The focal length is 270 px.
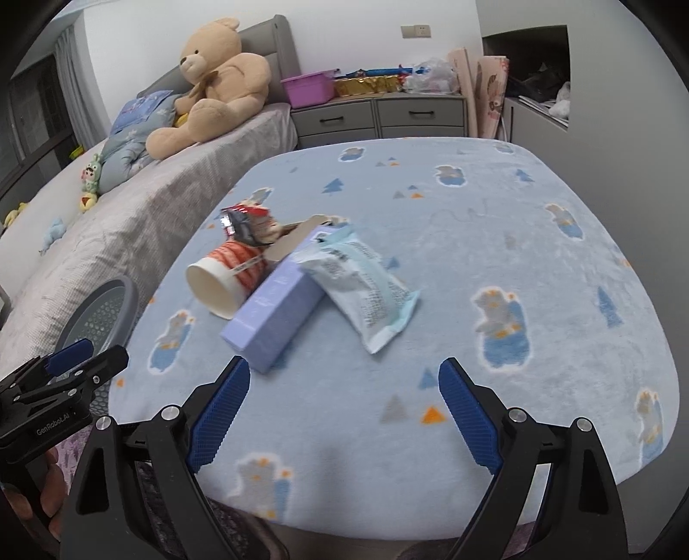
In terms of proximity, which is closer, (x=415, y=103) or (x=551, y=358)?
(x=551, y=358)

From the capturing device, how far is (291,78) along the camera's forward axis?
1022mm

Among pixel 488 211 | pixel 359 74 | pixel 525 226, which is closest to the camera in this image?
pixel 525 226

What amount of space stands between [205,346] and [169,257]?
533 millimetres

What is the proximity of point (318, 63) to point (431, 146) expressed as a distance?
4.489 ft

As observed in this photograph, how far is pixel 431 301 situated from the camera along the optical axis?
0.233 m

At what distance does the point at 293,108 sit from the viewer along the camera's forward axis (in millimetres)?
1186

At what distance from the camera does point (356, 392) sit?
0.190 metres

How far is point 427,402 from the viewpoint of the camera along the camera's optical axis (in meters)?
0.174

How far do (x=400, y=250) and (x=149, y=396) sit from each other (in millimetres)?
323

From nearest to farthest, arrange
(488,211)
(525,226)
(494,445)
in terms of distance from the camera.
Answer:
1. (494,445)
2. (525,226)
3. (488,211)

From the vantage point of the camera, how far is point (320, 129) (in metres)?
1.252

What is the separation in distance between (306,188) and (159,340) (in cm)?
33.4

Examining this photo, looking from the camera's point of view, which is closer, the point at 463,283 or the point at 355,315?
the point at 355,315

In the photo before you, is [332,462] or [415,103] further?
[415,103]

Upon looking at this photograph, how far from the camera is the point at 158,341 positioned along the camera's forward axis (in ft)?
0.853

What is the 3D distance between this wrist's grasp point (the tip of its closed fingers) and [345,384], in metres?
0.077

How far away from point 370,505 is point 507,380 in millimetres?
136

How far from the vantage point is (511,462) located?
4.9cm

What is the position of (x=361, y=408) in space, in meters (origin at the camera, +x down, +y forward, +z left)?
(0.089, 0.181, -0.012)

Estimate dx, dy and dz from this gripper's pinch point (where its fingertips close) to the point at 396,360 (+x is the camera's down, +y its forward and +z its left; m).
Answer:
(0.020, 0.073, -0.040)

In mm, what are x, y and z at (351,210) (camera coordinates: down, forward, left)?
(-110, 359, -9)

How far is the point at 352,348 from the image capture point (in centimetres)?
21.7

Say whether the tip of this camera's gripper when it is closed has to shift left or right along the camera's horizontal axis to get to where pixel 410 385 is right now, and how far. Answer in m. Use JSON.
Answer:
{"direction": "right", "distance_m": 0.048}

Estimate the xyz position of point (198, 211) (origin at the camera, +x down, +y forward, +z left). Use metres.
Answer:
(-0.244, 0.724, 0.464)

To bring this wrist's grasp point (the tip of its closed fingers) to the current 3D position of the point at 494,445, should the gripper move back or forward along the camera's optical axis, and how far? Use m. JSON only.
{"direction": "back", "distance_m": 0.068}

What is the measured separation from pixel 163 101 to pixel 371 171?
166.0 cm
